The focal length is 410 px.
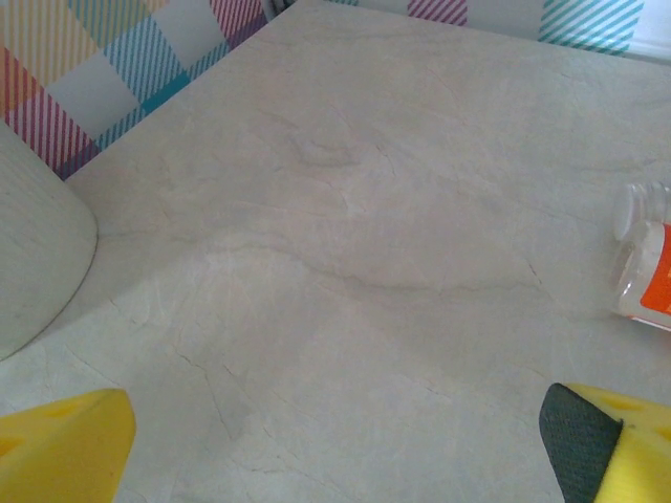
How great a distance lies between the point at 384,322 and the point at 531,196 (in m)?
0.159

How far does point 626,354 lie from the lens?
0.251m

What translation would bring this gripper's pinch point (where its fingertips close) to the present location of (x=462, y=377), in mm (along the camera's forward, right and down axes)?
(175, 85, 46)

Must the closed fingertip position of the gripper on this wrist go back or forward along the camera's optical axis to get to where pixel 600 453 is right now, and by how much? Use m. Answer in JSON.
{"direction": "back", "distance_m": 0.019}

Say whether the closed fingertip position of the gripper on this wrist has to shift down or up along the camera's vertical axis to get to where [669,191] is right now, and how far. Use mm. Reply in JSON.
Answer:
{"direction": "up", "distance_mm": 74}

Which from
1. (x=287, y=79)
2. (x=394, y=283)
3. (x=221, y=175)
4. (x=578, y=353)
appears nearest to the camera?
(x=578, y=353)

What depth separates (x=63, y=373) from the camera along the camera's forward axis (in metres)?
0.351

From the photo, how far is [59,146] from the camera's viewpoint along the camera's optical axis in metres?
0.555

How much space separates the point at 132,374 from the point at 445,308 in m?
0.254

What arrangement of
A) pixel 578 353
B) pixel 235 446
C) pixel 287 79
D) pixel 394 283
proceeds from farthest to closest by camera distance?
pixel 287 79, pixel 394 283, pixel 235 446, pixel 578 353

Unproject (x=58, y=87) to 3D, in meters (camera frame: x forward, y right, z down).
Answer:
(0.525, -0.351, -0.213)

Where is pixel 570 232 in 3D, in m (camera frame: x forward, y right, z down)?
(0.306, 0.180, -0.016)

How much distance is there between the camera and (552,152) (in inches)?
13.80

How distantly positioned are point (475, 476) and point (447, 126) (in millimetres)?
302

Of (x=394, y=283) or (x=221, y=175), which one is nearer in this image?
(x=394, y=283)

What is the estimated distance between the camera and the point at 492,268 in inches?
12.03

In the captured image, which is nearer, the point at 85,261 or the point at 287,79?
the point at 85,261

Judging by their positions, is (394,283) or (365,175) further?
(365,175)

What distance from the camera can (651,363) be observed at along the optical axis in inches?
9.65

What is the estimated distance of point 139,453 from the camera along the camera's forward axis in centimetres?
29.4

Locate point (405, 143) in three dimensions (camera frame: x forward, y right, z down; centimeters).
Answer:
(40.2, 7.3, -10.7)

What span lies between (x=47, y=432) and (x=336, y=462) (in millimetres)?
221

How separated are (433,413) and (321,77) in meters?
0.407

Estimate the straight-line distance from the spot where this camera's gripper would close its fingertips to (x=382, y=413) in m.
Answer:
0.192

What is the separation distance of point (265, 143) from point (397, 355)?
28.4 cm

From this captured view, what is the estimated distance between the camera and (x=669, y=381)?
23.8 cm

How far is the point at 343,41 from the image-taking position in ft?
1.757
